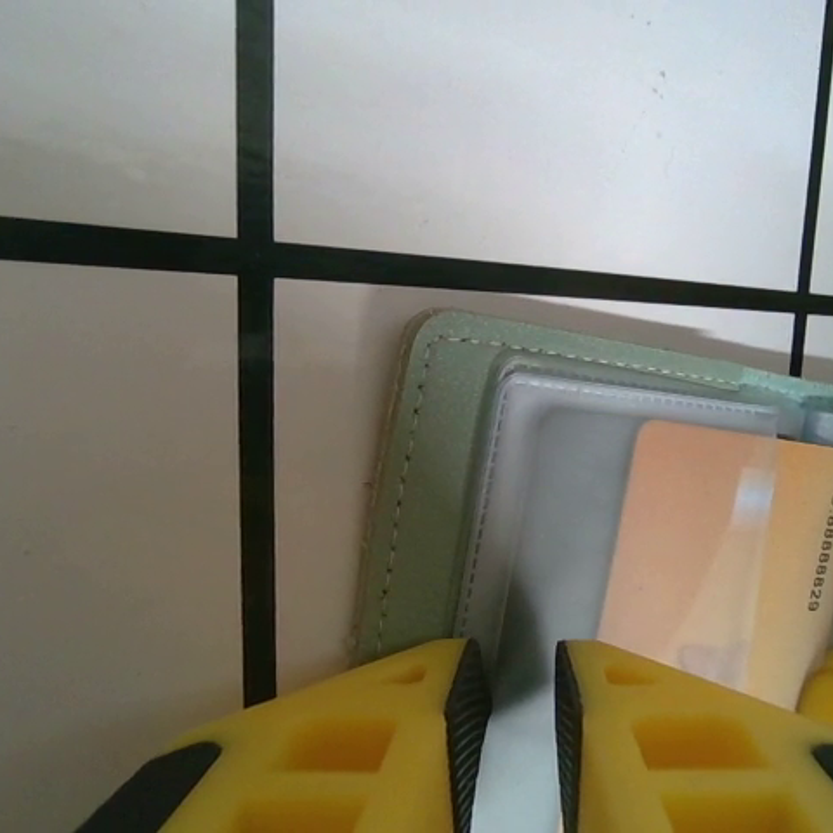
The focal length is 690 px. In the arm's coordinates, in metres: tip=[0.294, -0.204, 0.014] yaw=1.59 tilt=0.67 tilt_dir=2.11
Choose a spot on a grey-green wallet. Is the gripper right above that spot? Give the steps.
Grey-green wallet: at (415, 486)
Spot straight below the gripper: (503, 662)
Gap right in the image ≈ -0.011 m
Gap up in the image ≈ 0.026 m
Image right, in the arm's axes = (cos(yaw), sin(yaw)) = (cos(1.59), sin(1.59)) = (-0.019, 1.000)
Image up, in the arm's axes = (-sin(yaw), cos(yaw)) = (-1.000, -0.019)
Move = gap right × image right + gap up × image up = -0.011 × (-0.019, 1.000) + 0.026 × (-1.000, -0.019) = (-0.026, -0.011) m
Target = tip + move = (0.294, -0.204) + (-0.026, -0.011) = (0.268, -0.215) m
Distance to move = √((-0.026)² + (-0.011)²) = 0.028 m
Lined up (within 0.02 m)? 0.028 ≥ 0.02, so no
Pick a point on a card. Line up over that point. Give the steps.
Card: at (726, 554)
Spot straight below the gripper: (503, 662)
Gap right in the image ≈ 0.040 m
Gap up in the image ≈ 0.009 m
Image right, in the arm's axes = (cos(yaw), sin(yaw)) = (cos(1.59), sin(1.59)) = (-0.019, 1.000)
Image up, in the arm's axes = (-sin(yaw), cos(yaw)) = (-1.000, -0.019)
Move = gap right × image right + gap up × image up = 0.040 × (-0.019, 1.000) + 0.009 × (-1.000, -0.019) = (-0.010, 0.040) m
Target = tip + move = (0.294, -0.204) + (-0.010, 0.040) = (0.284, -0.164) m
Distance to move = √((-0.010)² + 0.040²) = 0.041 m
Lined up to begin with (within 0.02 m)? 0.041 ≥ 0.02, so no
